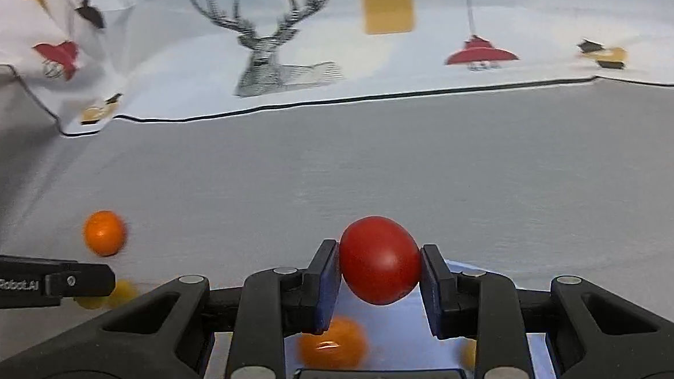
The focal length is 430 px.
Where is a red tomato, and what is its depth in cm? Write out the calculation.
Location: (379, 258)
Edges: (356, 221), (401, 297)
Span in the image = √((401 - 356)² + (297 - 221)²) = 88 px
Physical span ≈ 3.0 cm
Depth = focal length × physical span / span in the image = 430 × 3.0 / 88 = 14.7 cm
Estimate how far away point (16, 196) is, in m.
0.368
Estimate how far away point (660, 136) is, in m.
0.348
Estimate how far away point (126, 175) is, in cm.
38.6
